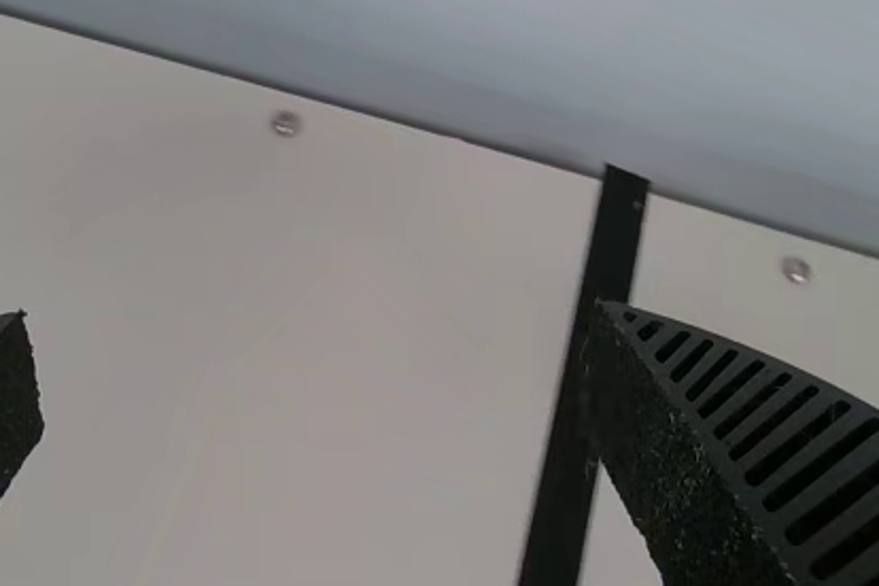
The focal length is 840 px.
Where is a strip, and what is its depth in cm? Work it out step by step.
Pixel: (555, 514)
Edges: (534, 507), (589, 517)
Apparent size = sqrt((589 - 534)^2 + (517 - 507)^2) = 56 px
Actual size: about 2.3 cm
Depth = focal length * actual size / apparent size = 840 * 2.3 / 56 = 34.5 cm
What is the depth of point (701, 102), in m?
0.41
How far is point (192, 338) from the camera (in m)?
0.37
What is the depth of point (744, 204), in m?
0.46
